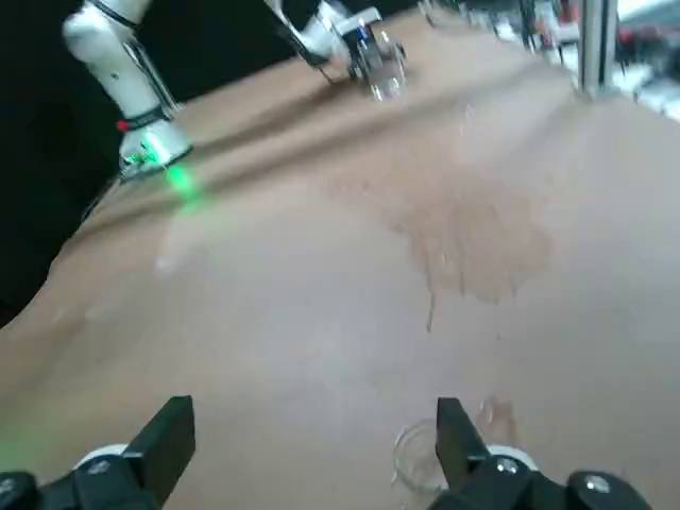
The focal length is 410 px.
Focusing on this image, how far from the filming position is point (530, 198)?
0.544 metres

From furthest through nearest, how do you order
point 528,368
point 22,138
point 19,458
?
point 22,138 → point 19,458 → point 528,368

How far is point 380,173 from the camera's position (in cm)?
73.0

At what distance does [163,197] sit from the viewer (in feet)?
3.327

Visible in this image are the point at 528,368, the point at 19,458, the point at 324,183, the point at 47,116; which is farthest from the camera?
the point at 47,116

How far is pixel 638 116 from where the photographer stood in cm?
60.2

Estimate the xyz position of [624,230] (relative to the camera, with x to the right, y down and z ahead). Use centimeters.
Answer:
(31.2, -2.9, 45.0)

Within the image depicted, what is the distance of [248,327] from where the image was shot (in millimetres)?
541

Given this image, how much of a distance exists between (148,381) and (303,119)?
79.0 cm

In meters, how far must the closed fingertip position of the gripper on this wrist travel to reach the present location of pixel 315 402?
0.280

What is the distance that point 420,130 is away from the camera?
0.811 m

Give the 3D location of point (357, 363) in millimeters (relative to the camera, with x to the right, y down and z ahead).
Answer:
(17, 114, 436)

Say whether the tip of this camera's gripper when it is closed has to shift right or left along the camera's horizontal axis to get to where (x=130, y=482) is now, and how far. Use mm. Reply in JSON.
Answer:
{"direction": "left", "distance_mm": 37}

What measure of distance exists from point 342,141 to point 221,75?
109.1 cm

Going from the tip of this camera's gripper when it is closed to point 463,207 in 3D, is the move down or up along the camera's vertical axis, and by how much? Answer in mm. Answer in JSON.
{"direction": "up", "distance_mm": 123}

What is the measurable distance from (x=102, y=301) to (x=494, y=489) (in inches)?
30.97

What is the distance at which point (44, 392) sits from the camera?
1.917ft

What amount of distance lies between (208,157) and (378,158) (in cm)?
56.3

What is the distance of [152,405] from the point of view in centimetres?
49.2

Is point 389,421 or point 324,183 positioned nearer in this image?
point 389,421

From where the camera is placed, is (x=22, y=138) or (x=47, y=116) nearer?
(x=22, y=138)

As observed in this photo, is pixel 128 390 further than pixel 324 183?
No

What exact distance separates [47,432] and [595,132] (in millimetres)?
861

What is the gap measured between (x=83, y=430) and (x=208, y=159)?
2.562 ft

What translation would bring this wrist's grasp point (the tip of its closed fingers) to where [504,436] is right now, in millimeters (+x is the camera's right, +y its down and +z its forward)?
(141, 91, 177)

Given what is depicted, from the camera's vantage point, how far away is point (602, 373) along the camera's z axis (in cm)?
34.3

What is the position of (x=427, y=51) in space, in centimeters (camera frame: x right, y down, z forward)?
(25.0, -59.6, 118.7)
